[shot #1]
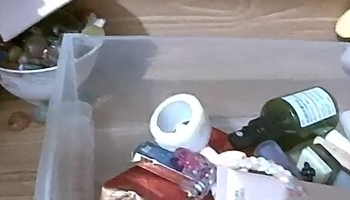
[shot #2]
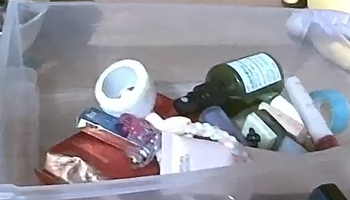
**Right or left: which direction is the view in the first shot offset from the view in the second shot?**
left

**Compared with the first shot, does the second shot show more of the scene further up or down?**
down

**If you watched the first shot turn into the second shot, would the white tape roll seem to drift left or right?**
left

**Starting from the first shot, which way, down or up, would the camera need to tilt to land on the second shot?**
down

